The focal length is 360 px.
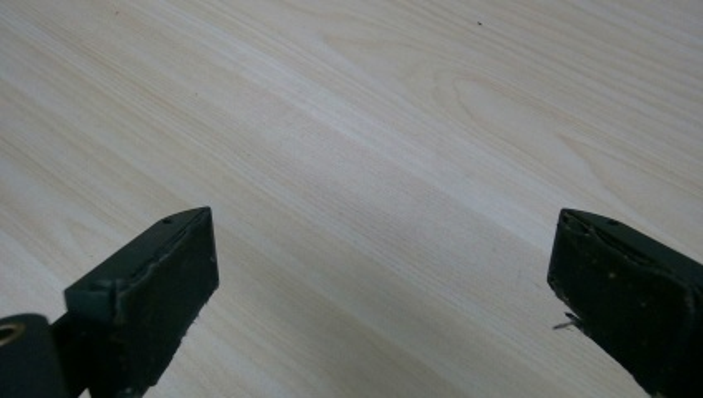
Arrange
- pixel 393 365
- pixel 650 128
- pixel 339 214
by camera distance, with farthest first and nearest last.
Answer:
pixel 650 128 > pixel 339 214 > pixel 393 365

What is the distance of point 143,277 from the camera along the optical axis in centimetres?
6.4

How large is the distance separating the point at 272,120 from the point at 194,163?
1.99 inches

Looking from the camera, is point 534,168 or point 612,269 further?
point 534,168

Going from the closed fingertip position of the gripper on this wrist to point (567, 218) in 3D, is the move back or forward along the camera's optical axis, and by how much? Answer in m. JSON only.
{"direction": "back", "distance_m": 0.031}

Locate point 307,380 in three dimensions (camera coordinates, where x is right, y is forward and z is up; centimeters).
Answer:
(-2.0, 16.6, -8.4)

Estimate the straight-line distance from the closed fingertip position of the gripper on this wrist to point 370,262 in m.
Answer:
0.077

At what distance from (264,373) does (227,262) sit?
56 millimetres

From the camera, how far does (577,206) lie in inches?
7.75

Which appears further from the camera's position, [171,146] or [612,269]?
[171,146]

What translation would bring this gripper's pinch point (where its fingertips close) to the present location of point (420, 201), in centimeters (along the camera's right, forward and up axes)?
(2.9, 8.4, 0.5)

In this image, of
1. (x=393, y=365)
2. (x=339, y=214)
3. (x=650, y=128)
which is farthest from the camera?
(x=650, y=128)

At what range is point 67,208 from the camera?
192mm

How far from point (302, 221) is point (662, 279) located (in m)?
0.153

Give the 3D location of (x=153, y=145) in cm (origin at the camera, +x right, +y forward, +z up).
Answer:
(-11.3, 20.6, 3.1)

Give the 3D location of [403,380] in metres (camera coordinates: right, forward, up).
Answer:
(0.024, 0.166, -0.084)

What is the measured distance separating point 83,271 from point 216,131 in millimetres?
99

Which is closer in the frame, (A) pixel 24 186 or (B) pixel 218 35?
(A) pixel 24 186

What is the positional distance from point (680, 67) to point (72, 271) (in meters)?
0.376

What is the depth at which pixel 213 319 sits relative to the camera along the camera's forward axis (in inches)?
6.85

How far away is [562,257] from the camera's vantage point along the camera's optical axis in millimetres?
84

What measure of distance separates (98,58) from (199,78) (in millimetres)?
68

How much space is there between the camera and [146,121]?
0.211 meters

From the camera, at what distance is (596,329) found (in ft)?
0.249

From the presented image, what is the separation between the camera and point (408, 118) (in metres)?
0.214

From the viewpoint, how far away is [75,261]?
183 mm

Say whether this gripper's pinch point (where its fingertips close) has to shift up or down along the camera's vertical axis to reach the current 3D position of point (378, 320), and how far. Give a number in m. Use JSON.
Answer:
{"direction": "down", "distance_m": 0.053}
